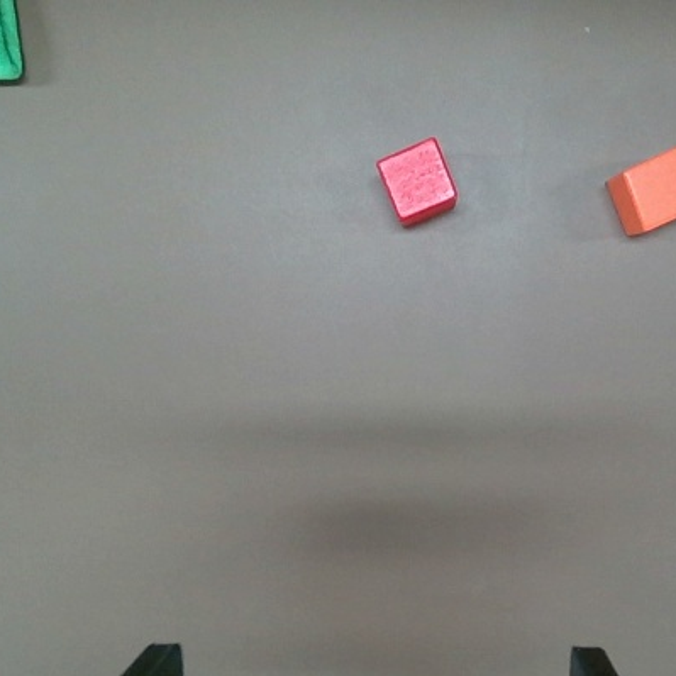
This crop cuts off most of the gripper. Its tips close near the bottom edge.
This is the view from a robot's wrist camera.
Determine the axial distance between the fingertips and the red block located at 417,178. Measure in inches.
I'd say 14.2 inches.

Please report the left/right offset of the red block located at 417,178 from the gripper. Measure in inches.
Probably 0.3 inches right.

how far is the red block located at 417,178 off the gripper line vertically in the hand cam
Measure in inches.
It's 8.4 inches up.

